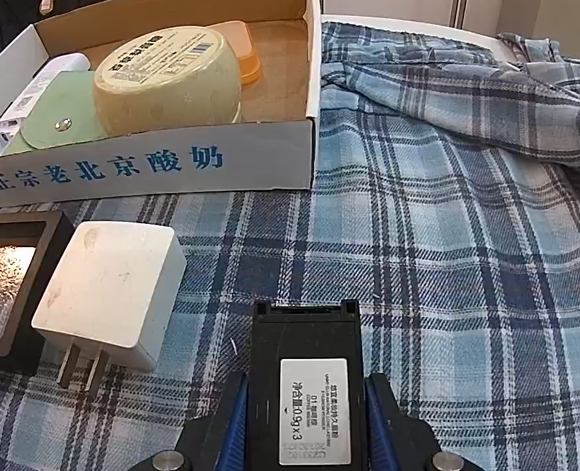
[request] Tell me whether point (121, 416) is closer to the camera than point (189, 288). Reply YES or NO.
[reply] YES
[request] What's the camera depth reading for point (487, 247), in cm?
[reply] 15.5
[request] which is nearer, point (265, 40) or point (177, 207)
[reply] point (177, 207)
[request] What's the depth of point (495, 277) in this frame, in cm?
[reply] 14.6
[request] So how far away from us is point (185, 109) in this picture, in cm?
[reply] 16.2
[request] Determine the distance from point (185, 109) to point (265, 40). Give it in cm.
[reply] 13.6
